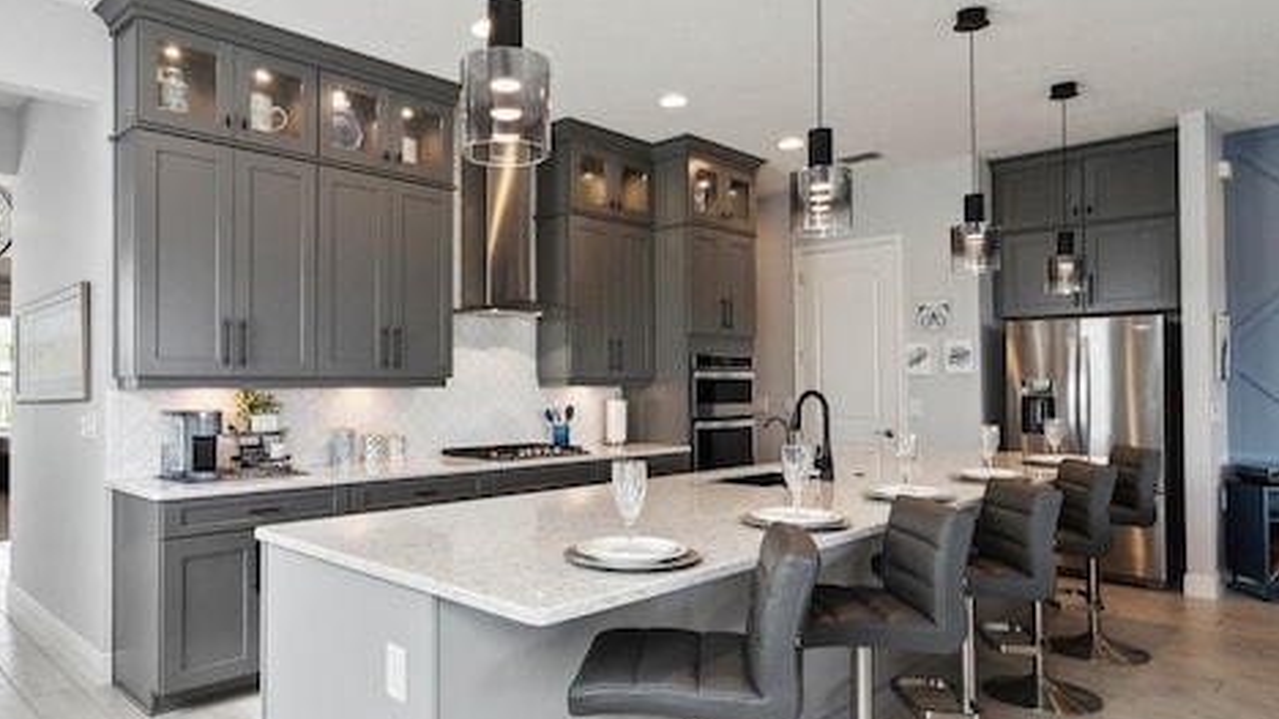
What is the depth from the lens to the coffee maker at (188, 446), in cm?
374.8
